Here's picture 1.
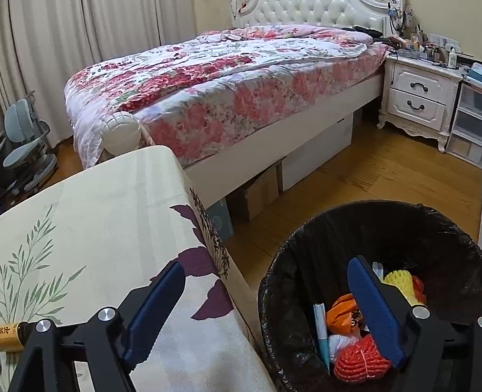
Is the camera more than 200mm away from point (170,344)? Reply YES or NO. NO
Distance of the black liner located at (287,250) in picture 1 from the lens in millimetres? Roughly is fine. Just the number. 256
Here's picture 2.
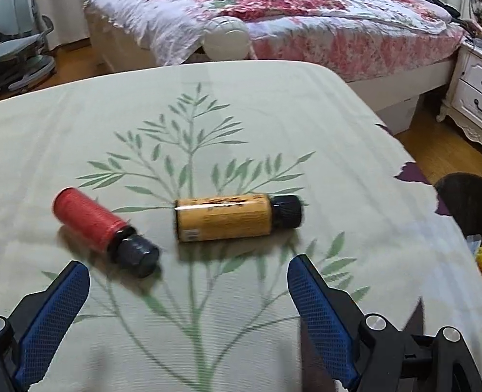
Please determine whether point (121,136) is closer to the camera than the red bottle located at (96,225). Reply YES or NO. NO
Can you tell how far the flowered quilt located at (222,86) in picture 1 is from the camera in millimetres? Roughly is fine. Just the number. 659
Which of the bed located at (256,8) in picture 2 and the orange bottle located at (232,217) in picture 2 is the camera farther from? bed
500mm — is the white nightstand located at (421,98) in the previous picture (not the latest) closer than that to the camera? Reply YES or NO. NO
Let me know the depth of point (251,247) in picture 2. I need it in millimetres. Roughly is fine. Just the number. 169
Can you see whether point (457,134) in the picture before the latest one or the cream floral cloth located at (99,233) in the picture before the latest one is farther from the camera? point (457,134) in the picture before the latest one
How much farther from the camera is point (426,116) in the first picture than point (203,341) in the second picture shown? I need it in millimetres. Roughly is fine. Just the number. 1110
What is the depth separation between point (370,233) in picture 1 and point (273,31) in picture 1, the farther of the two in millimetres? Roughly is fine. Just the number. 1164
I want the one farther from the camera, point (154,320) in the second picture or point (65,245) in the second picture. point (65,245) in the second picture
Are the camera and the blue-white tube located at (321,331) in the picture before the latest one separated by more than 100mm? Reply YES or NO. YES
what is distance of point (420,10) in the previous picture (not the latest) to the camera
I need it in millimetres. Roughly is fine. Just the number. 1110
